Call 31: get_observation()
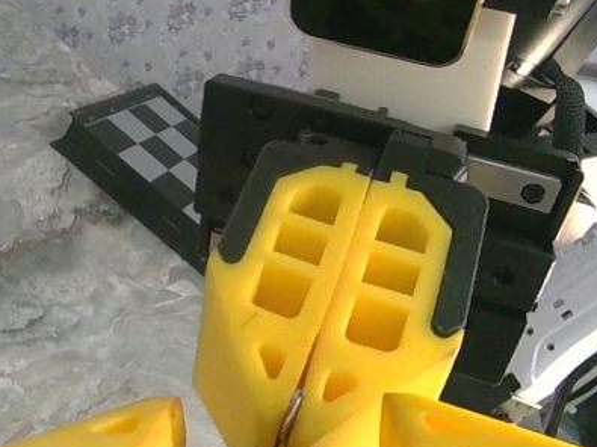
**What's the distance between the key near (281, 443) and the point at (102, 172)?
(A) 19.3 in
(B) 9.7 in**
A

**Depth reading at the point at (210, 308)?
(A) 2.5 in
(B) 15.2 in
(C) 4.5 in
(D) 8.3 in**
C

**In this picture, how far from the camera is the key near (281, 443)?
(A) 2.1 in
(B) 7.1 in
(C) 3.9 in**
C

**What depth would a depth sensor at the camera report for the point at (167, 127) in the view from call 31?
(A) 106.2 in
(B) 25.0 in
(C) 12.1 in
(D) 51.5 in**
B

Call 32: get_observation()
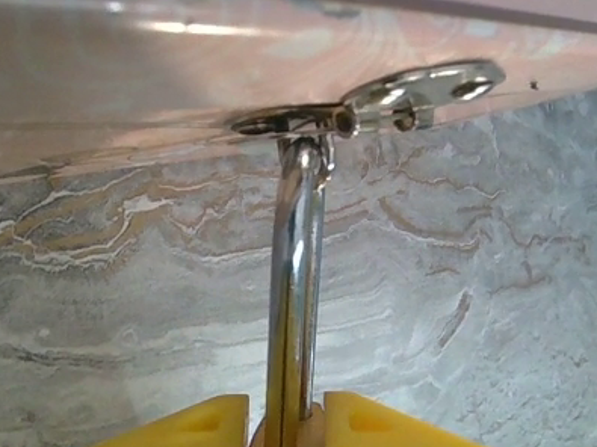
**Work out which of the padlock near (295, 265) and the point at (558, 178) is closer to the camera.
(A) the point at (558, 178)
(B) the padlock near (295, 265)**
B

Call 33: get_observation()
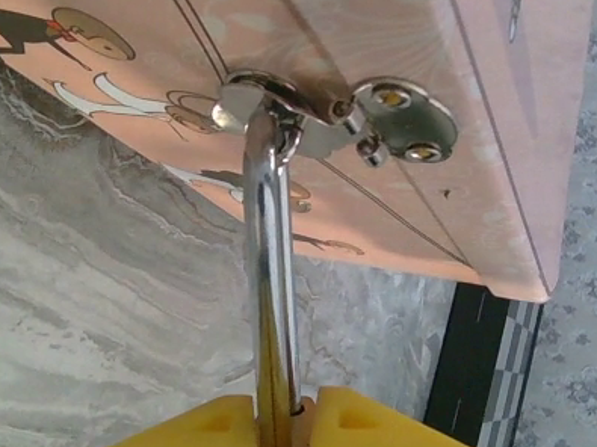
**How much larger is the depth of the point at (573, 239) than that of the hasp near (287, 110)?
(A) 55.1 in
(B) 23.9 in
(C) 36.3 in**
B

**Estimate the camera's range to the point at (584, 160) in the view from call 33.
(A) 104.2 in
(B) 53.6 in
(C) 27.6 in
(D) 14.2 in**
C

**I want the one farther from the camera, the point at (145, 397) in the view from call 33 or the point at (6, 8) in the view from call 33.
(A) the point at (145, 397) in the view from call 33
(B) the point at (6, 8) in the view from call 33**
A

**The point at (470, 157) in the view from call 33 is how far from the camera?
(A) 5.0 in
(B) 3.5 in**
B

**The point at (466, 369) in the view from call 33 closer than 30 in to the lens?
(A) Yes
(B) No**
A

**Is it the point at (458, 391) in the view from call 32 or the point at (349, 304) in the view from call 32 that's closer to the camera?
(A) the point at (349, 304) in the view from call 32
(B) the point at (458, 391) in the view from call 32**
A

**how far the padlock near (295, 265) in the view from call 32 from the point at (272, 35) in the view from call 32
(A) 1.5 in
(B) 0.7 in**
A

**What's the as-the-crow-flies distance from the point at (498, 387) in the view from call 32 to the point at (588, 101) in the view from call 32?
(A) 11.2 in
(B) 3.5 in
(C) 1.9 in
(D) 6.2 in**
D

